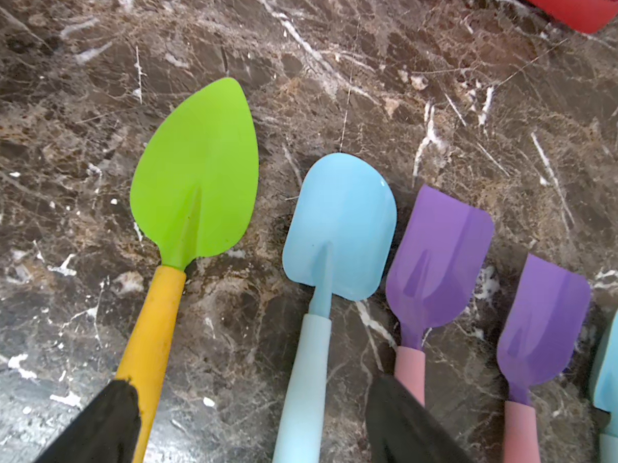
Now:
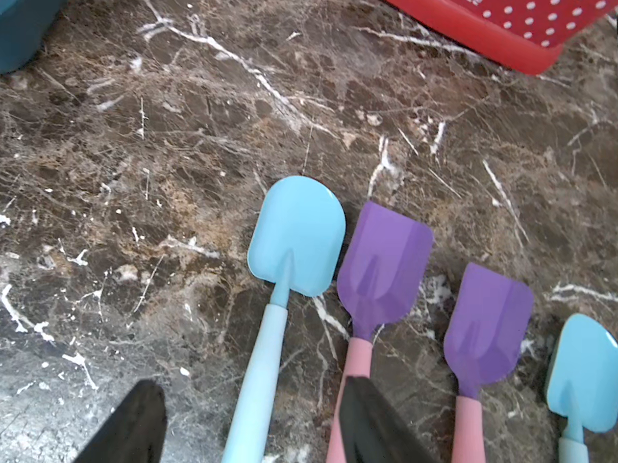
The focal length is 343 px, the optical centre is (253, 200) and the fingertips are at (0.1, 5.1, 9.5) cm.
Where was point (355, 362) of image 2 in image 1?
[408, 375]
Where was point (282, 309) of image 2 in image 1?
[326, 319]
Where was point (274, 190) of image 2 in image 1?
[314, 171]
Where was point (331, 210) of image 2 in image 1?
[379, 195]
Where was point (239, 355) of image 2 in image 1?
[273, 375]
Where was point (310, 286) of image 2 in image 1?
[355, 288]
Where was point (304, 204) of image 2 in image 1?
[350, 187]
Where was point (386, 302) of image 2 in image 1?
[434, 301]
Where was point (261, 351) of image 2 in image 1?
[303, 370]
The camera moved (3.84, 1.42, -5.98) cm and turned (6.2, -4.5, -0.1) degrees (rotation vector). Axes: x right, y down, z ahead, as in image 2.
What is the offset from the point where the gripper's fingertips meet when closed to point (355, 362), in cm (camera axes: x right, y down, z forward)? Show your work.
Same point in image 1: (408, 375)
Lens distortion: small
Corrected for the turn = (408, 375) rotated by (-6.2, 4.5, 0.1) degrees = (453, 434)
Parallax in x = 453 - 355 = 98 px
Pixels from centre = 453 - 253 = 200 px
Depth = (focal length * move right - pixels from centre * move ahead) / parallax = (343 * 3.84 - 200 * (-5.98)) / 98 = (1317.12 - (-1196)) / 98 = 2513.12 / 98 = 25.6 cm
Right of the camera ≈ 7.7 cm
Down from the camera ≈ 11.3 cm
Offset = (right, down, depth) - fingertips = (7.7, 11.3, 25.6) - (0.1, 5.1, 9.5) = (7.6, 6.2, 16.1) cm
Would the fingertips close on that exact spot? no
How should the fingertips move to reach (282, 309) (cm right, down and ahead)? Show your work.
Same point in image 1: (326, 319)
Lens distortion: small
Corrected for the turn = (326, 319) rotated by (-6.2, 4.5, 0.1) degrees = (359, 366)
Parallax in x = 359 - 282 = 77 px
Pixels from centre = 359 - 253 = 106 px
Depth = (focal length * move right - pixels from centre * move ahead) / parallax = (343 * 3.84 - 106 * (-5.98)) / 77 = (1317.12 - (-633.88)) / 77 = 1951 / 77 = 25.3 cm
Right of the camera ≈ 2.2 cm
Down from the camera ≈ 7.5 cm
Offset = (right, down, depth) - fingertips = (2.2, 7.5, 25.3) - (0.1, 5.1, 9.5) = (2.1, 2.4, 15.8) cm
Would the fingertips close on that exact spot? no
